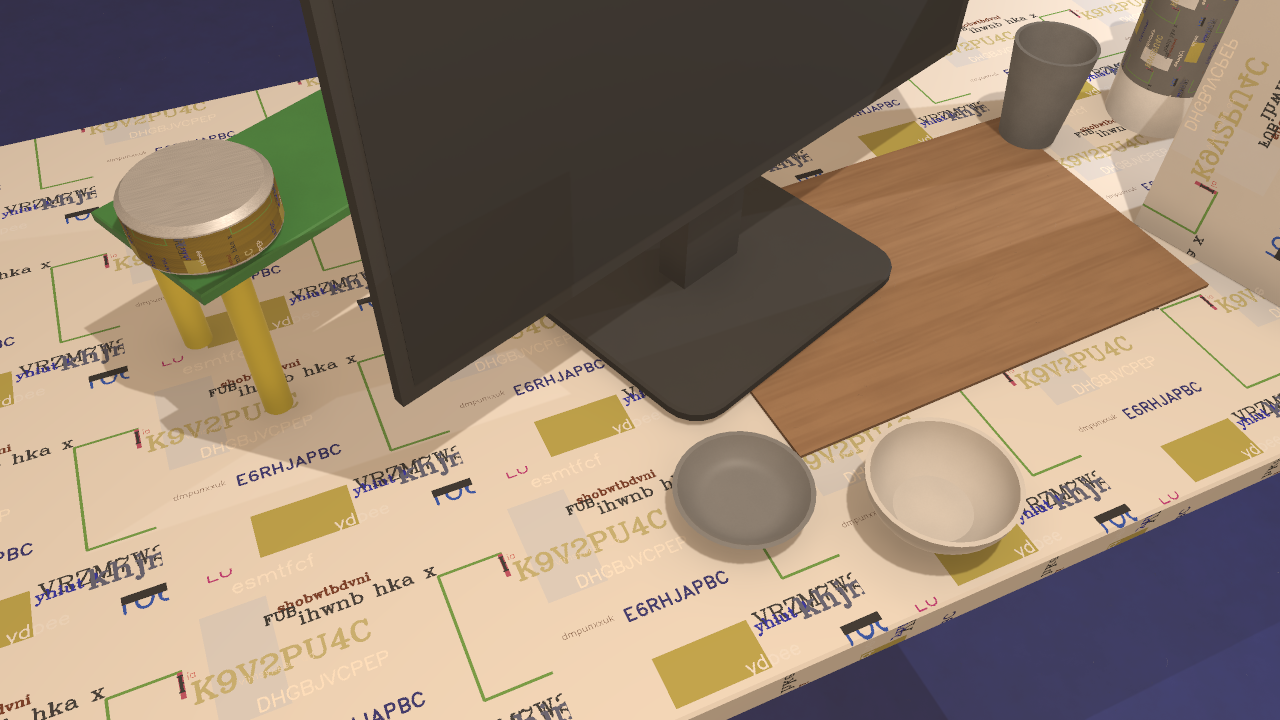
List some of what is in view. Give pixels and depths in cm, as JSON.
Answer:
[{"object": "can", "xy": [199, 207], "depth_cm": 56.9}]

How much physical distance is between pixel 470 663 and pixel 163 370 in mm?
304

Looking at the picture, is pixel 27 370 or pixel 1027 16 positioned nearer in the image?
pixel 27 370

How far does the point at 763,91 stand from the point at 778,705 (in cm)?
86.0

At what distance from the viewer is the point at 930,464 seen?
648 mm

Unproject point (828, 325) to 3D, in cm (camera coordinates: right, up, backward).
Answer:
(12.9, 2.4, -72.3)

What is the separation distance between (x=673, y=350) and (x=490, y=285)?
0.569ft

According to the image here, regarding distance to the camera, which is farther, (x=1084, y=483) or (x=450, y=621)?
(x=1084, y=483)

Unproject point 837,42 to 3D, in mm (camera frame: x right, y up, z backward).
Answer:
(128, 205, -685)

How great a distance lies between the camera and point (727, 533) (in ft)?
2.02

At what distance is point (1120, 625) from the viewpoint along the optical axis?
135.9cm

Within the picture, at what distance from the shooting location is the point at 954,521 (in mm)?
625

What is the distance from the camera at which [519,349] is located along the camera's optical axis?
717mm

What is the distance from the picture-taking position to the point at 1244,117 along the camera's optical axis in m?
0.71

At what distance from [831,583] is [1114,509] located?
18.5cm

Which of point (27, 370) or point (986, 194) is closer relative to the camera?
point (27, 370)

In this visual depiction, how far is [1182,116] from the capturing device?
2.877 ft

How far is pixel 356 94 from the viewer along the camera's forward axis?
433 mm
